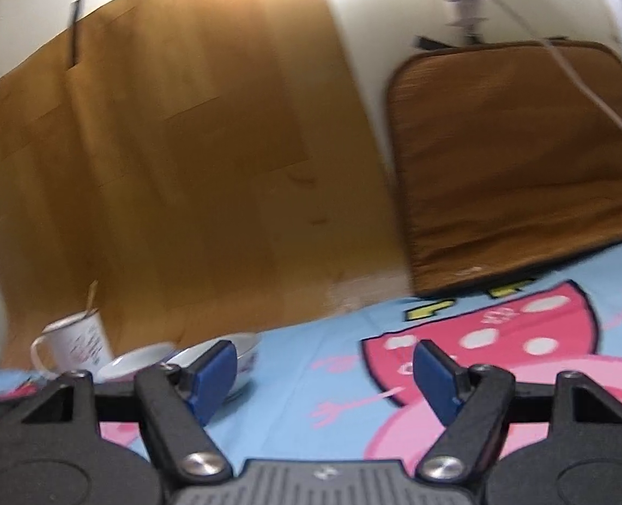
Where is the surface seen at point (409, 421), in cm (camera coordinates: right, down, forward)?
(5.6, 9.8, 21.6)

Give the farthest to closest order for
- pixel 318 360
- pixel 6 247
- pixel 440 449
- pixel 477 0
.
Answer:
pixel 6 247, pixel 477 0, pixel 318 360, pixel 440 449

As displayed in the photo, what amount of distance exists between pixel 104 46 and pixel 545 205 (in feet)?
2.21

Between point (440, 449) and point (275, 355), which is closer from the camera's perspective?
point (440, 449)

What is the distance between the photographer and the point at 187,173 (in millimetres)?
535

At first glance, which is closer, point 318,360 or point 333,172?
point 318,360

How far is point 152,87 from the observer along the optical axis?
1.686 feet

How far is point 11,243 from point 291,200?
54.3 centimetres

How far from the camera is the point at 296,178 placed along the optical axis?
0.52 metres

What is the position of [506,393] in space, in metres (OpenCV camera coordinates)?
(0.043, 0.031, 0.078)

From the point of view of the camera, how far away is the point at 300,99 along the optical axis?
1.609 ft

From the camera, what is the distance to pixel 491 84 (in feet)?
1.42

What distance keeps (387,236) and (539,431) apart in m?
0.38

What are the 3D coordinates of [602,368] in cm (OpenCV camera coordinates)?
(16.8, 6.8, 18.4)

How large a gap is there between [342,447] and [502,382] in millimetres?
154

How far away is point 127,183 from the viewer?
552mm

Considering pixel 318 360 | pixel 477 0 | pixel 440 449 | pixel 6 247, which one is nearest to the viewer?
pixel 440 449

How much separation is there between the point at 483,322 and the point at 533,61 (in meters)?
0.35

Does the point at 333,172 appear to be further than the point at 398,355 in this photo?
Yes

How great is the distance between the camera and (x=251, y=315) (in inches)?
21.10

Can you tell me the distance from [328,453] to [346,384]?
82mm

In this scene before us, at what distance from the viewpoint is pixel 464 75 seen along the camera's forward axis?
0.44 meters

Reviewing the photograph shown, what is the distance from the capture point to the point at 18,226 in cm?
59.7
